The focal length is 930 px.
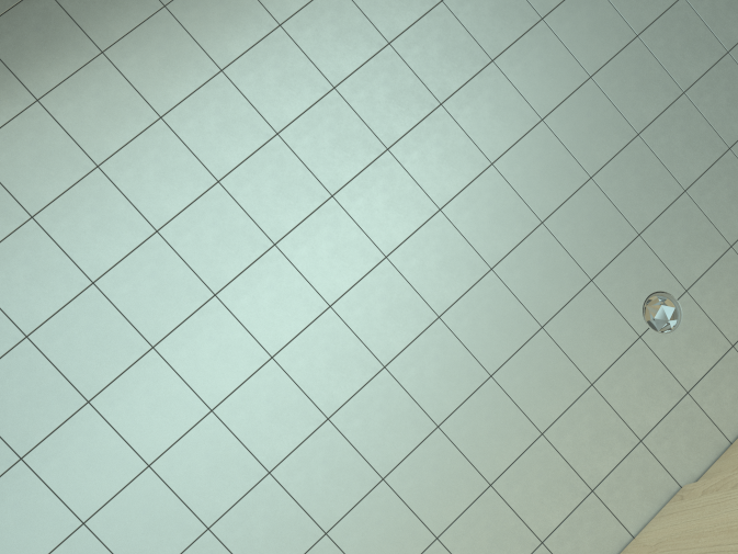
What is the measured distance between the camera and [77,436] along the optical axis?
343cm

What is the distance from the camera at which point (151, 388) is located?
11.7 feet

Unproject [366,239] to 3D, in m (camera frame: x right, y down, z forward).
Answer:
(-0.01, -0.14, 4.00)

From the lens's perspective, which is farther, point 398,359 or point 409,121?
point 409,121

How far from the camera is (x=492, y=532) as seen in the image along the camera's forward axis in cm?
369

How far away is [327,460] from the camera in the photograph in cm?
363

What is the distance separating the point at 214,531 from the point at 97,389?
26.9 inches

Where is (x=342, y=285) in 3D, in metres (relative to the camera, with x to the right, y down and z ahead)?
(-0.11, 0.04, 3.90)

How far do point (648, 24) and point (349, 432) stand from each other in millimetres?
2355

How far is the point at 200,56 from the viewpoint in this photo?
4.09 m

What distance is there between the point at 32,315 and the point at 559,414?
2129 millimetres

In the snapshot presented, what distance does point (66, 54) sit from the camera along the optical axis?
3.96 metres

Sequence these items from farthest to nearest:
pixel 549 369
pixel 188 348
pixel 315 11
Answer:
pixel 315 11 → pixel 549 369 → pixel 188 348

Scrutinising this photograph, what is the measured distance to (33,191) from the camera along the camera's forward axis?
147 inches

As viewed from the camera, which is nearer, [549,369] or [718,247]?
[549,369]

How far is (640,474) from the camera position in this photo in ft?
12.9

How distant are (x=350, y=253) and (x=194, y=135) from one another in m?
0.75

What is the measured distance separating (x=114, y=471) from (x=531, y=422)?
5.58 feet

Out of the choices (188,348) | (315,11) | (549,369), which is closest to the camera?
(188,348)

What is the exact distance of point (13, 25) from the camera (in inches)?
155

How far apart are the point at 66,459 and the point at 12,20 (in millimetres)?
1681

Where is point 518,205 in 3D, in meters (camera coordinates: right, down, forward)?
(0.63, -0.28, 4.22)
